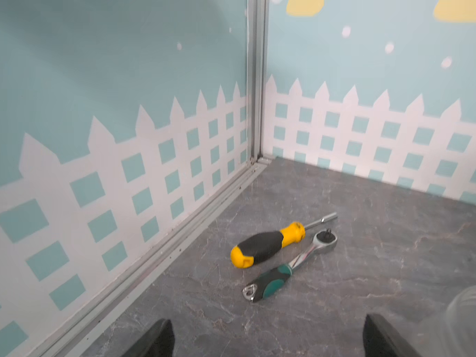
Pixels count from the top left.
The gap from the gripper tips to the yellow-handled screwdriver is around 189mm.
